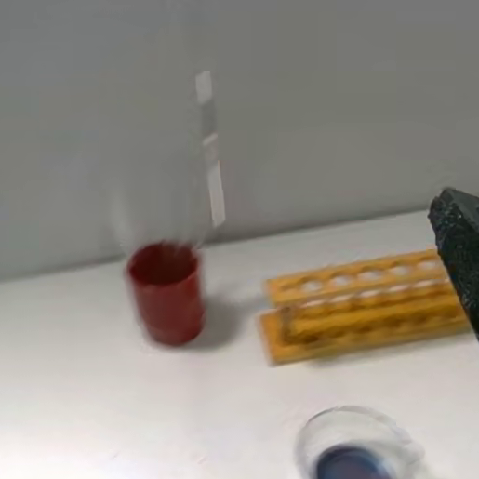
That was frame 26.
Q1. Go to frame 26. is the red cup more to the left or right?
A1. left

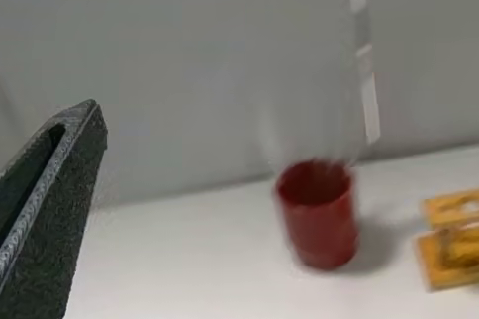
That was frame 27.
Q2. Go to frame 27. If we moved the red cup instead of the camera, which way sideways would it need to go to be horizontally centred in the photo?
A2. left

